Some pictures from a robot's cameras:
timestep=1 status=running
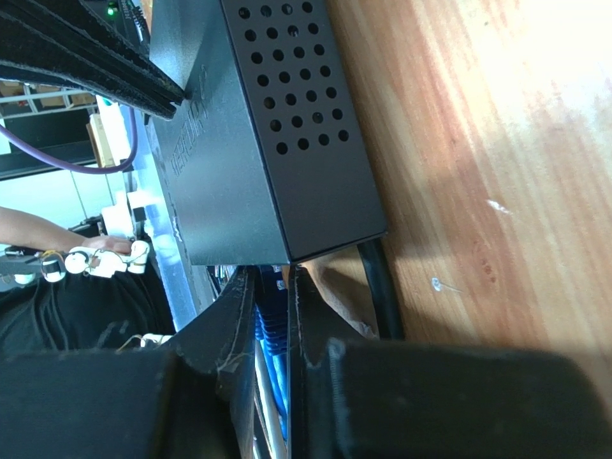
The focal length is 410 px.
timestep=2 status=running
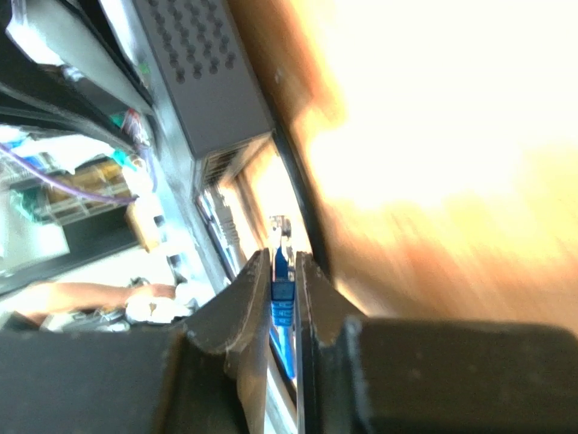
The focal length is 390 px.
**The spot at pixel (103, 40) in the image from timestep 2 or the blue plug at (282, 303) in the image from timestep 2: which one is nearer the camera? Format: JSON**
{"estimate": "blue plug at (282, 303) in the image from timestep 2"}

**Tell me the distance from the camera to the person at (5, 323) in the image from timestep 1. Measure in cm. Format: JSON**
{"estimate_cm": 80.9}

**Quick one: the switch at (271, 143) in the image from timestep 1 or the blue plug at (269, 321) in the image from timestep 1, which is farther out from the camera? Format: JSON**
{"estimate": "blue plug"}

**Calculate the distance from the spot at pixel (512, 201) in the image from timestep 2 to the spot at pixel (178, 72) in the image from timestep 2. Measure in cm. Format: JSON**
{"estimate_cm": 10.1}

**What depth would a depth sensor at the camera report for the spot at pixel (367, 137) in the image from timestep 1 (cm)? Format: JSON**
{"estimate_cm": 10.4}

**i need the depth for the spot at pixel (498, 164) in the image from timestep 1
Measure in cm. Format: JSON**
{"estimate_cm": 7.3}

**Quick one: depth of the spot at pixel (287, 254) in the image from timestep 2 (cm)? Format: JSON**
{"estimate_cm": 13.4}

